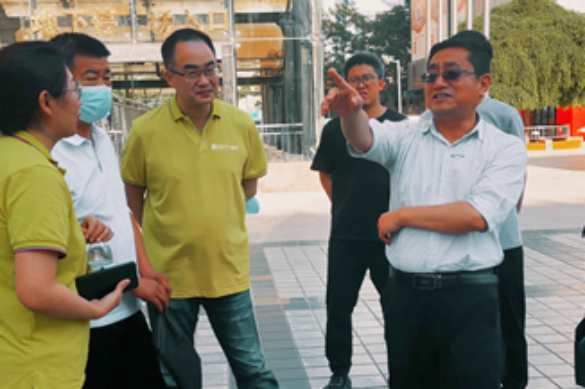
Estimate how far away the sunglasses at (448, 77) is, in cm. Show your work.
Edge pixels: (422, 79), (474, 72)
True size ≈ 15.9 cm
Apparent size = sqrt((474 - 422)^2 + (79 - 72)^2) = 52 px
Focal length ≈ 840 px
Distance from the camera = focal length * true size / apparent size = 840 * 15.9 / 52 = 256.8 cm
